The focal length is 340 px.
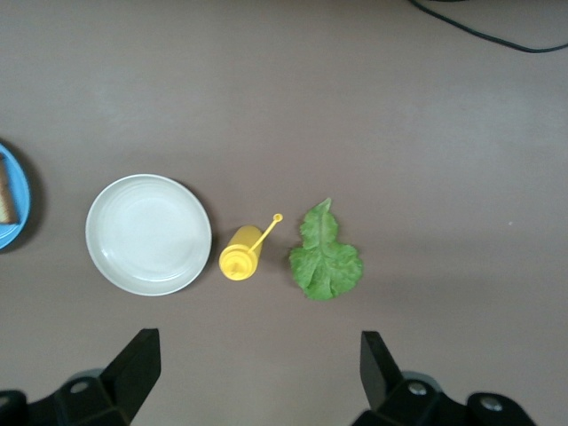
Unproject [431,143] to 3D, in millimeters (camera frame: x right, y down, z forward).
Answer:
(235, -115, 552)

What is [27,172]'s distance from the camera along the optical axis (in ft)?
1.803

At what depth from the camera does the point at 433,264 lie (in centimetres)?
58.5

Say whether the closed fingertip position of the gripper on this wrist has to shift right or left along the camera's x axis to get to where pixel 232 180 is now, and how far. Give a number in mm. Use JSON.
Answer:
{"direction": "left", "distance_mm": 75}

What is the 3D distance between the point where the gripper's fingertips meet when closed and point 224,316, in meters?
0.456

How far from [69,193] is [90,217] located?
6.1 cm

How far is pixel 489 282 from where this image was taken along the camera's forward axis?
0.592 meters

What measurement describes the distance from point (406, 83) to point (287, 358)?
0.503 metres

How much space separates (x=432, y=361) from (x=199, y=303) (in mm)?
429

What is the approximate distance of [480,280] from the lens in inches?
23.26

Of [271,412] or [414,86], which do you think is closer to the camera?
[414,86]

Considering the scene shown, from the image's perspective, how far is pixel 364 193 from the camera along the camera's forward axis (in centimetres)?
56.3

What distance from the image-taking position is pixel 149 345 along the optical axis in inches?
5.46

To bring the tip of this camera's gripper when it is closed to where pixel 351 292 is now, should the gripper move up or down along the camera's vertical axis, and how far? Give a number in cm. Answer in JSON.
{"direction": "down", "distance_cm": 7.5}

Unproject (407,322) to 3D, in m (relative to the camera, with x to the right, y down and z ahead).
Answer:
(0.214, 0.190, 0.601)

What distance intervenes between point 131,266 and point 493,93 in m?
0.652

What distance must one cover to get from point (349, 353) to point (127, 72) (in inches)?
23.41

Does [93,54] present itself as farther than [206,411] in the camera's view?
No

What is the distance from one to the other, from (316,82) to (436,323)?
458 millimetres

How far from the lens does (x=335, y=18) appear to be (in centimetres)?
51.9

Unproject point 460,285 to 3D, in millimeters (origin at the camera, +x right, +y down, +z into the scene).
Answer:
(301, 123, 592)

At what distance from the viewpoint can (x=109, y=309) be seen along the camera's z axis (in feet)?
1.930

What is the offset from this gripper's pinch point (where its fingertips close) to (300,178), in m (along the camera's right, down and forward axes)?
(0.034, -0.117, 0.394)

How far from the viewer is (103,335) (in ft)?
1.954
